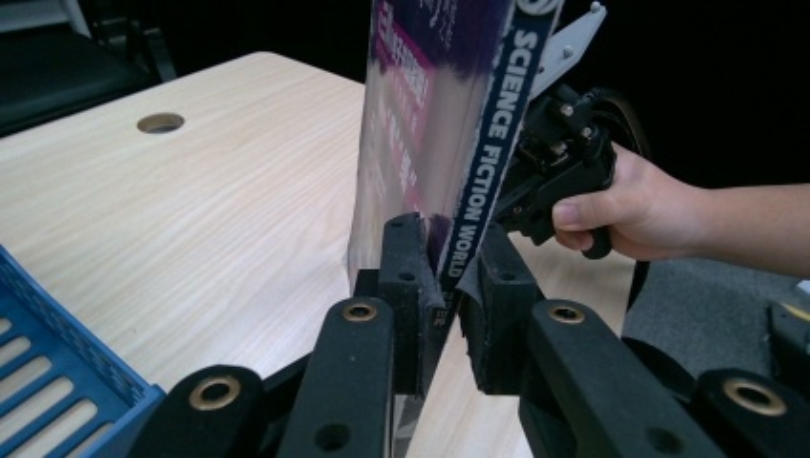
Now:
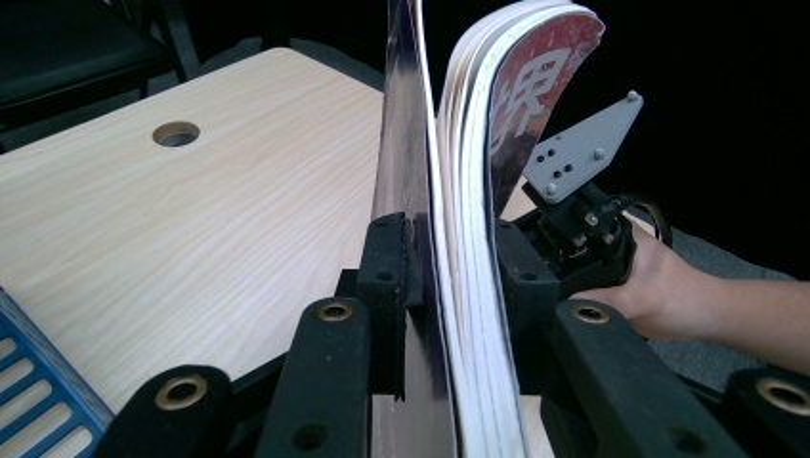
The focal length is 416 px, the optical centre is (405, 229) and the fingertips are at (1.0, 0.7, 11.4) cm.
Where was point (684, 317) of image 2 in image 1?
[671, 220]
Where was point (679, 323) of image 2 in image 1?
[666, 227]
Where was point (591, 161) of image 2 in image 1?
[561, 59]
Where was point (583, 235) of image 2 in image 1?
[563, 143]
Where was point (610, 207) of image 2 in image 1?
[584, 99]
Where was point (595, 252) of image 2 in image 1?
[575, 157]
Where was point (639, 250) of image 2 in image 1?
[619, 161]
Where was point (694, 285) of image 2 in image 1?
[677, 189]
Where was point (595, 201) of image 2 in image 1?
[569, 100]
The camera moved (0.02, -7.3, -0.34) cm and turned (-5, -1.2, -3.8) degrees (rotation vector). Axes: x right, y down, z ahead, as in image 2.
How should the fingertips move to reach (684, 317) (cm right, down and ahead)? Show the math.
Same point in image 1: (671, 220)
Lens distortion: small
With the camera's turn undone = (671, 220) rotated by (5, 1.2, 3.8) degrees = (686, 201)
Disparity in y = 201 - 317 = -116 px
Pixels from centre = 201 - 229 = -28 px
Depth = (focal length * move down - pixels from centre * move ahead) / disparity = (416 * (-7.3) - (-28) * (-0.34)) / (-116) = (-3036.8 - 9.52) / (-116) = -3046.32 / (-116) = 26.3 cm
Right of the camera ≈ 17.9 cm
Down from the camera ≈ 5.7 cm
Offset = (right, down, depth) - fingertips = (17.9, 5.7, 26.3) - (1.0, 0.7, 11.4) = (16.9, 5.0, 14.9) cm
Between the fingers? no
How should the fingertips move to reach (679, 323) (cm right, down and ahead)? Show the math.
Same point in image 1: (666, 227)
Lens distortion: small
With the camera's turn undone = (666, 227) rotated by (5, 1.2, 3.8) degrees = (680, 208)
Disparity in y = 208 - 323 = -115 px
Pixels from centre = 208 - 229 = -21 px
Depth = (focal length * move down - pixels from centre * move ahead) / disparity = (416 * (-7.3) - (-21) * (-0.34)) / (-115) = (-3036.8 - 7.14) / (-115) = -3043.94 / (-115) = 26.5 cm
Right of the camera ≈ 17.6 cm
Down from the camera ≈ 6.1 cm
Offset = (right, down, depth) - fingertips = (17.6, 6.1, 26.5) - (1.0, 0.7, 11.4) = (16.6, 5.4, 15.1) cm
Between the fingers? no
